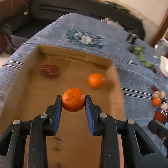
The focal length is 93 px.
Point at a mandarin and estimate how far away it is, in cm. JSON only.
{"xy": [73, 99], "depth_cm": 10.7}
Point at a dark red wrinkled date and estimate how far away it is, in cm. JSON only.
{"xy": [50, 70], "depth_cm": 19.3}
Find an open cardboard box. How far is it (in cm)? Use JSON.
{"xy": [26, 86], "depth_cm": 17.7}
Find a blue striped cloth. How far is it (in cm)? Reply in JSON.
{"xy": [131, 77], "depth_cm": 26.0}
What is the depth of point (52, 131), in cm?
6.6
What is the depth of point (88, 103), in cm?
10.1
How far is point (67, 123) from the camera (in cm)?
14.8
